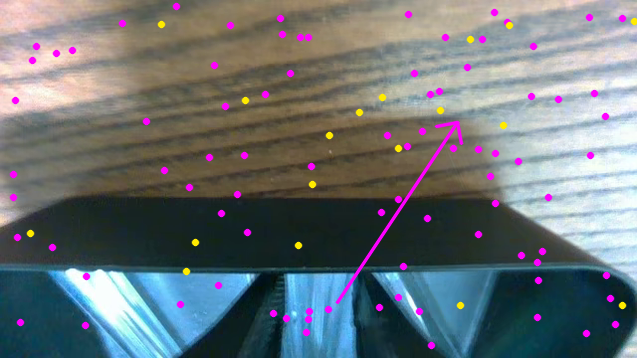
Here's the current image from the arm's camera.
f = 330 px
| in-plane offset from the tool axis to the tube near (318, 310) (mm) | right by 0; down by 38 |
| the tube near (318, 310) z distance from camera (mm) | 136 |
